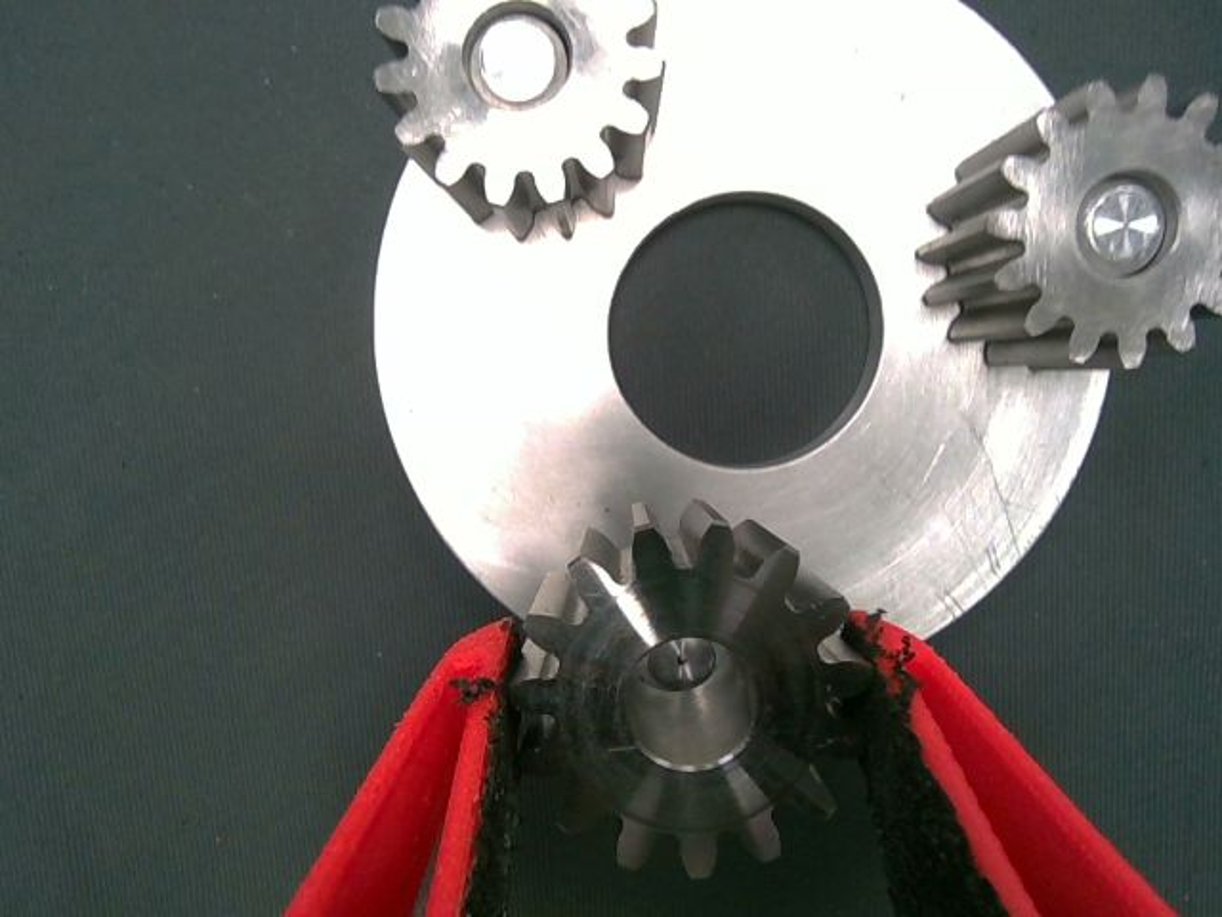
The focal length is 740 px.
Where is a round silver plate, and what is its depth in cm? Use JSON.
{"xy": [842, 109], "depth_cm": 13.5}
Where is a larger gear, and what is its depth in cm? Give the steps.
Location: (690, 677)
Endpoints: (635, 865), (733, 529)
Span in pixels = √((733 - 635)² + (865 - 529)²) = 350 px
Physical span ≈ 4.0 cm
Depth = focal length × physical span / span in pixels = 740 × 4.0 / 350 = 8.5 cm
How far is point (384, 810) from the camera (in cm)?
6.7
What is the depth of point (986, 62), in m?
0.13
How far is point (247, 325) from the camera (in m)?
0.15
